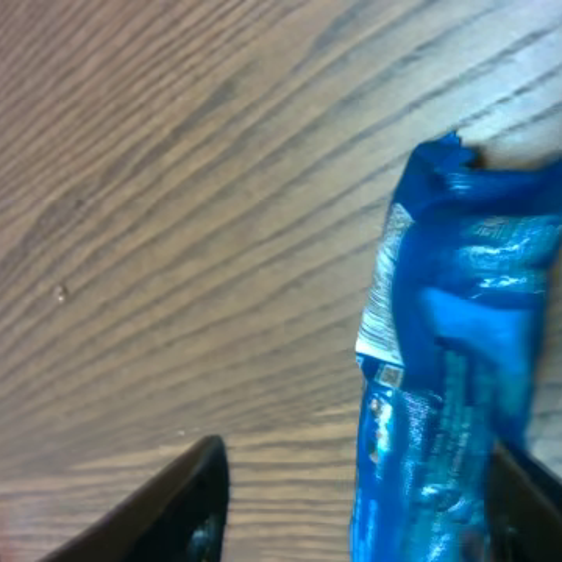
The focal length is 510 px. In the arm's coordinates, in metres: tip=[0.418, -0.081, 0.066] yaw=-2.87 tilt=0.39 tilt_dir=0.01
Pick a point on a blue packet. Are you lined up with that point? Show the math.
Blue packet: pixel (475, 228)
Where the gripper would land: (392, 402)
Gap right in the picture: about 0.012 m
Gap up in the picture: about 0.037 m
Picture right, in the arm's axes = (cos(yaw), sin(yaw)) = (cos(-2.87), sin(-2.87)) = (-0.963, -0.268)
Picture up, in the arm's axes = (-sin(yaw), cos(yaw)) = (0.268, -0.963)
Move = gap right * picture right + gap up * picture up = 0.012 * (-0.963, -0.268) + 0.037 * (0.268, -0.963) = (-0.002, -0.039) m
Target = tip + move = (0.418, -0.081) + (-0.002, -0.039) = (0.416, -0.120) m
Distance to move = sqrt((-0.002)^2 + (-0.039)^2) = 0.039 m
Lined up (within 0.02 m)? 0.039 >= 0.02, so no
